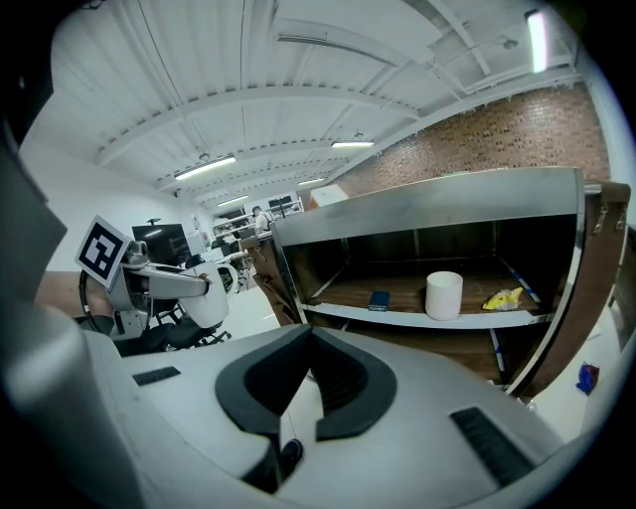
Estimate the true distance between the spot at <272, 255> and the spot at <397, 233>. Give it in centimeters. about 55.7cm
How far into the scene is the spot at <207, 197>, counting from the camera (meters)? about 4.028m
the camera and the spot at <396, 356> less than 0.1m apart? yep
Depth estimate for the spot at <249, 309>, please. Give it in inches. about 82.0in
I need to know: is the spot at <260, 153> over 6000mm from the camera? nope
